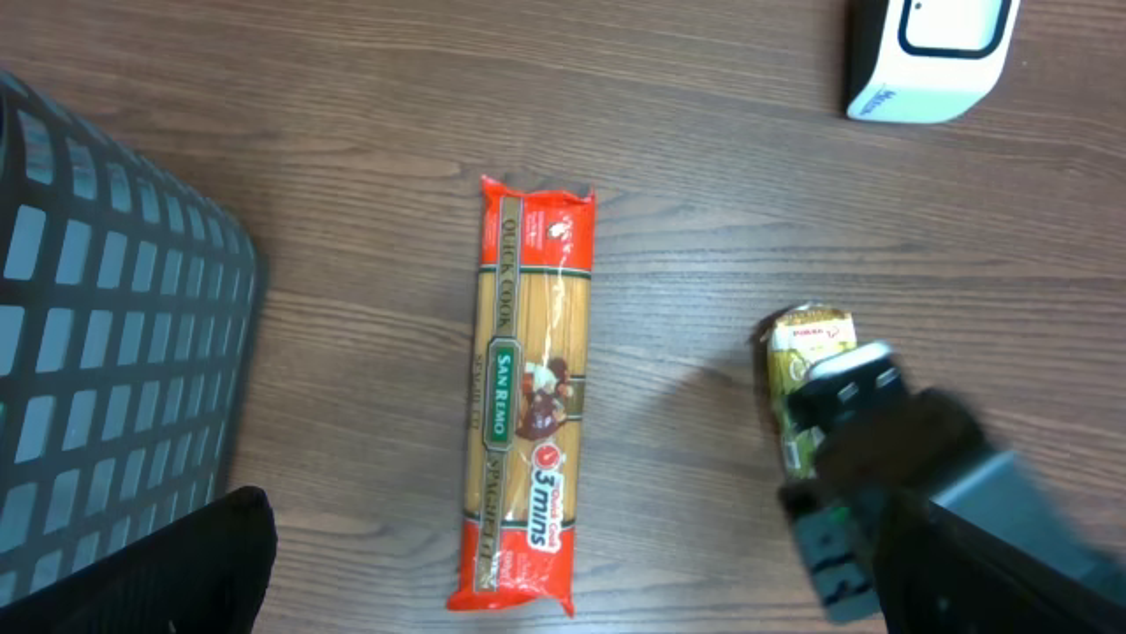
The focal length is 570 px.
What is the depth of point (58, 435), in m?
0.249
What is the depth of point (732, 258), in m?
0.449
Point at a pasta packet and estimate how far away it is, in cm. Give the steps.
Position in the image: (537, 236)
Opposite edges: (471, 394), (582, 400)
Apparent size = sqrt((582 - 471)^2 + (400 - 394)^2) = 111 px
Actual size: about 8.1 cm
Distance = focal length * actual size / apparent size = 570 * 8.1 / 111 = 41.6 cm
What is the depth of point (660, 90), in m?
0.454
